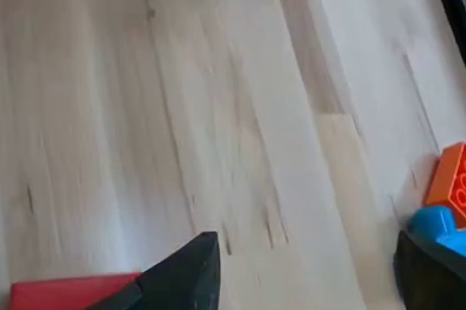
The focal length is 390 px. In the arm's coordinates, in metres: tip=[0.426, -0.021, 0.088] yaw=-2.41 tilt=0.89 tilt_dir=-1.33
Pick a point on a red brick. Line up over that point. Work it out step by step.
Red brick: pixel (73, 301)
Where the gripper would land: (195, 287)
Offset right in the image ≈ -0.053 m
Offset up in the image ≈ -0.011 m
Image right, in the arm's axes = (cos(yaw), sin(yaw)) = (cos(-2.41), sin(-2.41)) = (-0.744, -0.668)
Image up, in the arm's axes = (-sin(yaw), cos(yaw)) = (0.668, -0.744)
Move = offset right × image right + offset up × image up = -0.053 × (-0.744, -0.668) + (-0.011) × (0.668, -0.744) = (0.032, 0.044) m
Goal = tip + move = (0.426, -0.021) + (0.032, 0.044) = (0.458, 0.023) m
Distance to move = √(0.032² + 0.044²) = 0.054 m
Lined up to begin with (within 0.02 m)? 0.054 ≥ 0.02, so no
